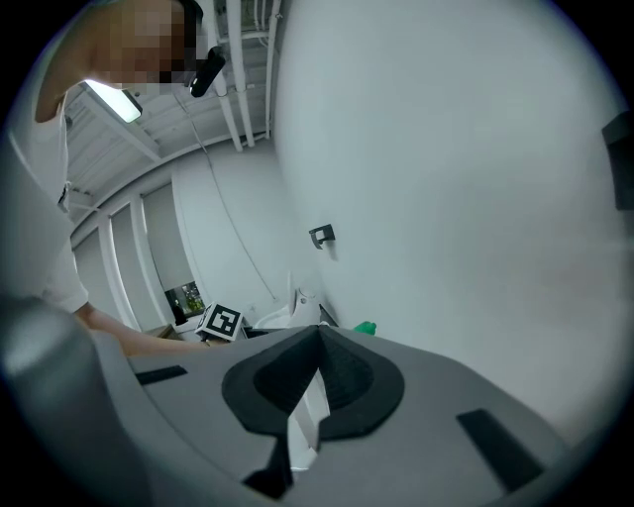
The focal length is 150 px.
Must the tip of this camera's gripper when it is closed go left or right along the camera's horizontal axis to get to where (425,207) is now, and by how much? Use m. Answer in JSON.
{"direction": "right", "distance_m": 0.257}

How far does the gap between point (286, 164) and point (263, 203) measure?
25.14 inches

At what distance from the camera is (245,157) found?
1743mm

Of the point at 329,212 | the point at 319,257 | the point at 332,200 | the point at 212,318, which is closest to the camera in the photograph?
the point at 212,318

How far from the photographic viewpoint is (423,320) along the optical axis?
0.40m

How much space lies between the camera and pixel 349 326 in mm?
1164

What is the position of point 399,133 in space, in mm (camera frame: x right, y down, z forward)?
(194, -285, 277)

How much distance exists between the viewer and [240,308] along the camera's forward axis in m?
1.80

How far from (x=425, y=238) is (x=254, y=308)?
2065 millimetres

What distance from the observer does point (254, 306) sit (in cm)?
184.8

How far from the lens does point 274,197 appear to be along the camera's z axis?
186.4cm

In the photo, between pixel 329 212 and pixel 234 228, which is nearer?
pixel 329 212

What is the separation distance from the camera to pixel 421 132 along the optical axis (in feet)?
0.75

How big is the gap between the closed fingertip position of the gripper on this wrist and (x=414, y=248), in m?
0.39

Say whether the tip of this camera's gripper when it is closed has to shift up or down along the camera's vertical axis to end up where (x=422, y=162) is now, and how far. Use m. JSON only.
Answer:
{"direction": "up", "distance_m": 0.249}

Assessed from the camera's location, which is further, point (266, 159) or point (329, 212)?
point (266, 159)

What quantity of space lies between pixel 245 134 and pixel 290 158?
1172 mm

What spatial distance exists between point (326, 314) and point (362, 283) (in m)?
1.19

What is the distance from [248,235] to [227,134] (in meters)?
1.43

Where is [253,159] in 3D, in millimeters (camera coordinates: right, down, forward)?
(-910, -1267, 1770)

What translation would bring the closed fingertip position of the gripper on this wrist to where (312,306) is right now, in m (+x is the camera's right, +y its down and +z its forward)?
(-0.049, 0.413, 1.115)

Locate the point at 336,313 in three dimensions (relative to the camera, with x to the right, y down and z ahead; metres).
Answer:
(0.172, 0.617, 1.421)

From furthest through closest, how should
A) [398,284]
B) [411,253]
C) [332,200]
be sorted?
1. [332,200]
2. [398,284]
3. [411,253]

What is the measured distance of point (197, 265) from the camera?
1.65 m

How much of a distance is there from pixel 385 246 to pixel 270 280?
5.574 ft

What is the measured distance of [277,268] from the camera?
1.91 meters

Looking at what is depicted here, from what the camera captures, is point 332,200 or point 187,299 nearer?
point 332,200
